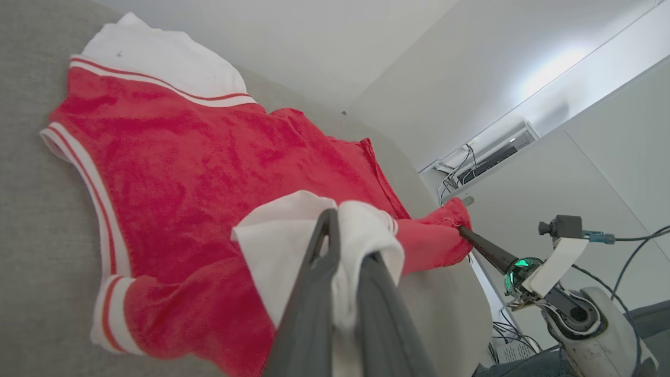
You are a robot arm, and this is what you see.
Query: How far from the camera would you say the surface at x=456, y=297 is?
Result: Around 44 centimetres
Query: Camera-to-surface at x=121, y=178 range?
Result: Around 19 centimetres
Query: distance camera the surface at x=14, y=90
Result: Around 18 centimetres
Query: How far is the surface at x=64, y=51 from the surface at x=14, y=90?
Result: Around 6 centimetres
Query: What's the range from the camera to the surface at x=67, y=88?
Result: Around 20 centimetres
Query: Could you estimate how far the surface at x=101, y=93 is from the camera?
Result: Around 21 centimetres
